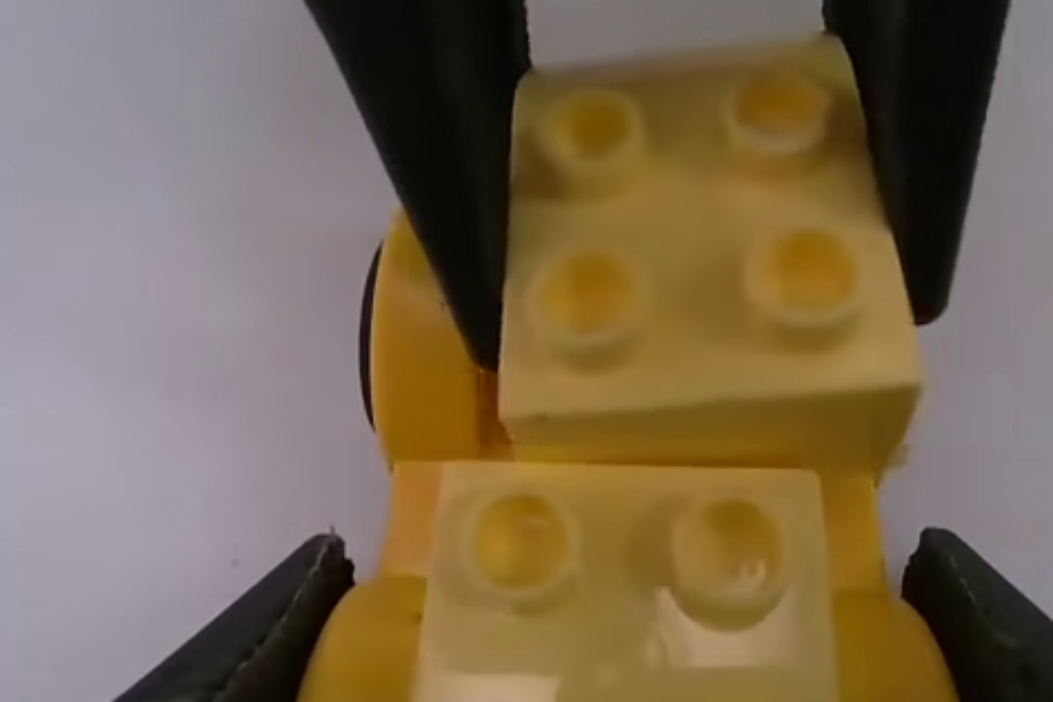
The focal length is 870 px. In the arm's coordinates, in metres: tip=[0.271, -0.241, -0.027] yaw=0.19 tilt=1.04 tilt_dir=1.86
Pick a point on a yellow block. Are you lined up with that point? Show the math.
Yellow block: at (700, 207)
Going straight down, the gripper lands at: (610, 589)
Gap right in the image ≈ 0.013 m
Gap up in the image ≈ 0.022 m
Image right, in the arm's axes = (cos(yaw), sin(yaw)) = (cos(0.19), sin(0.19)) = (0.982, 0.189)
Image up, in the arm's axes = (-sin(yaw), cos(yaw)) = (-0.189, 0.982)
Move = gap right · image right + gap up · image up = 0.013 · (0.982, 0.189) + 0.022 · (-0.189, 0.982) = (0.009, 0.024) m
Goal = tip + move = (0.271, -0.241) + (0.009, 0.024) = (0.280, -0.217) m
Length of the move = √(0.009² + 0.024²) = 0.026 m
Lined up (within 0.02 m)? 0.026 ≥ 0.02, so no
